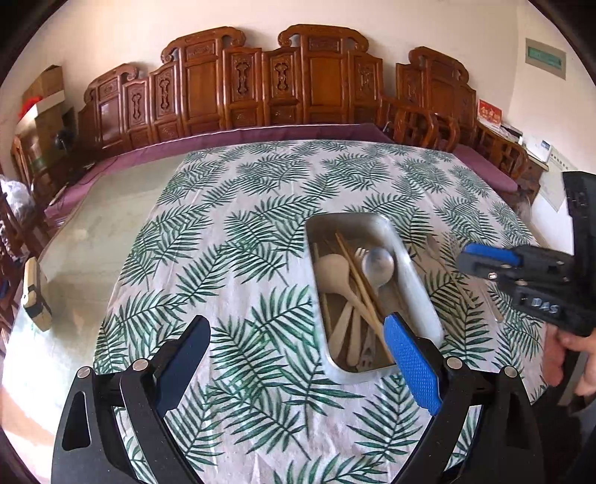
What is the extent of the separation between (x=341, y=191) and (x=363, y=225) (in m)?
0.15

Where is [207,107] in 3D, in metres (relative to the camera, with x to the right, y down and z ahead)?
(-0.511, -0.827, 1.031)

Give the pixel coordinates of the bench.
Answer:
(57, 213)

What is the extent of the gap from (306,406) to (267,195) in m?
0.36

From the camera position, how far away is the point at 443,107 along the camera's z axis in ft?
3.48

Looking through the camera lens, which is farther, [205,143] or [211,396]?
[205,143]

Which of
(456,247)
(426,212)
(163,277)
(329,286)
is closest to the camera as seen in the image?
(329,286)

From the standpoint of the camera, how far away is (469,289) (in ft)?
0.91

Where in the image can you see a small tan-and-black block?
(35,298)

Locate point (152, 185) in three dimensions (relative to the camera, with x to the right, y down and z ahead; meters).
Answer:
(-0.371, -0.173, 0.485)

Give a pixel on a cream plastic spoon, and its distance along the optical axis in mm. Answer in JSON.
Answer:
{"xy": [333, 266], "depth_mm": 267}

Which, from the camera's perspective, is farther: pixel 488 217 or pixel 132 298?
pixel 488 217

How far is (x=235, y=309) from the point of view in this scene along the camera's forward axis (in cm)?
26.5

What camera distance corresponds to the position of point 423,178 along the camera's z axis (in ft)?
1.67

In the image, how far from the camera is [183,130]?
108.3 centimetres

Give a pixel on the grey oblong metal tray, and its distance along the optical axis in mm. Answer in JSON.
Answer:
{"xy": [413, 277], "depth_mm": 238}

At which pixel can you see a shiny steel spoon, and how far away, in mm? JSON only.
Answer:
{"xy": [378, 262], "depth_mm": 274}

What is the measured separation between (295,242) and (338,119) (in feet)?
3.66

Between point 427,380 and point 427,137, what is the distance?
0.96 m

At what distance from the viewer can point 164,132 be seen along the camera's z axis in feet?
3.50

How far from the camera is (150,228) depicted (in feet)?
1.21

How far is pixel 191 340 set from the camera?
0.09 meters
